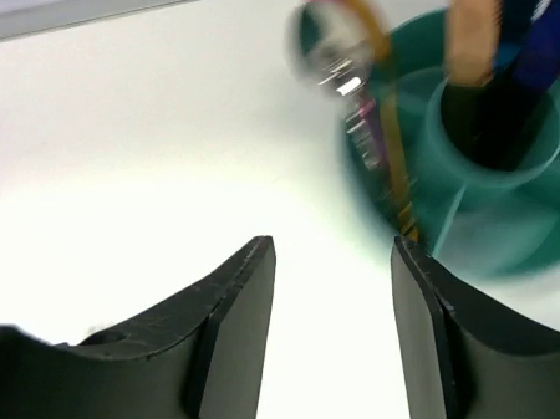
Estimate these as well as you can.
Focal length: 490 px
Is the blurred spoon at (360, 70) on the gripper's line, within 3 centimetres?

Yes

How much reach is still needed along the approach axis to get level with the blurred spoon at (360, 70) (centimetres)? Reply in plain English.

I'd say 10.4 centimetres.

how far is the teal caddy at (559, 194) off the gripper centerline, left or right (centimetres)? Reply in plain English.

Best guess: 12.7 centimetres right.

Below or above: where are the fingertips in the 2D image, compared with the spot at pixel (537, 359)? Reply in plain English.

The fingertips appear above the spot at pixel (537, 359) in the 2D image.

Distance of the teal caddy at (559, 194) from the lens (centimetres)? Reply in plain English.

The camera is 27.3 centimetres from the teal caddy at (559, 194).

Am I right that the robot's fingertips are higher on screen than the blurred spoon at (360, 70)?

No.

